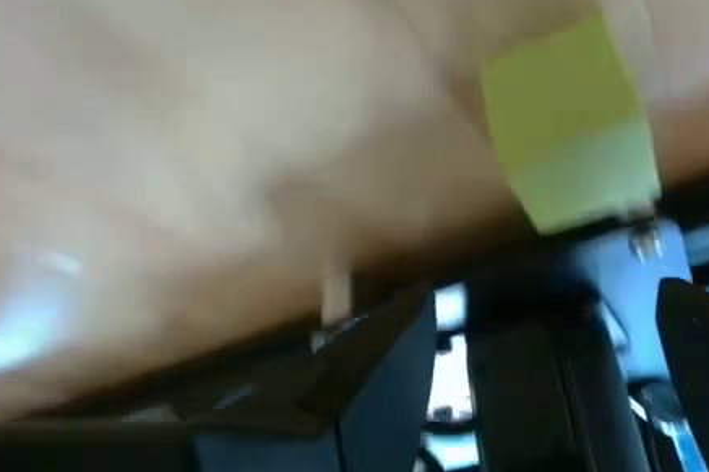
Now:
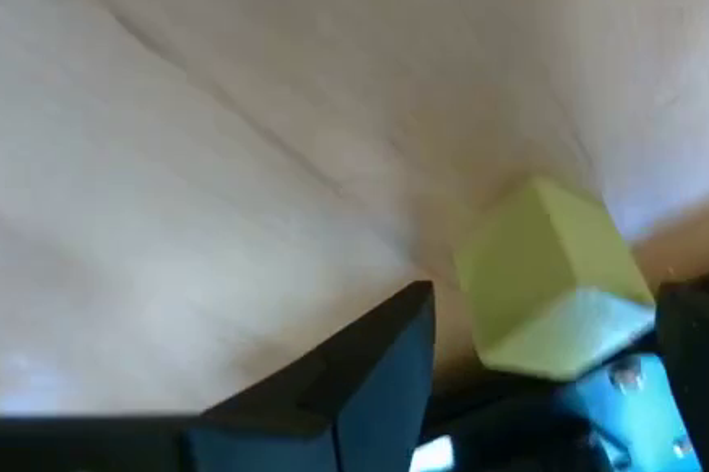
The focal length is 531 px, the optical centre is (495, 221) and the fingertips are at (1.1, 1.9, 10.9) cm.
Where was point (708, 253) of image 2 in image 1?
out of view
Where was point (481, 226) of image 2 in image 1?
[514, 50]
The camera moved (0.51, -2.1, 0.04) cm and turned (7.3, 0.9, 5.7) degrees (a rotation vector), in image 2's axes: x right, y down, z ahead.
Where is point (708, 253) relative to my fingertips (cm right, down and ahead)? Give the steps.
In image 1: out of view, so can't triangulate
Estimated depth ≈ 15.4 cm
Right of the camera = (x - centre x) × depth / focal length = (708 - 495) × 15.4 / 531 = 6.2 cm
Down from the camera = (y - centre y) × depth / focal length = (253 - 221) × 15.4 / 531 = 0.9 cm
Offset = (right, down, depth) - fingertips = (6.2, 0.9, 15.4) - (1.1, 1.9, 10.9) = (5.1, -1.0, 4.5) cm
Between the fingers? no
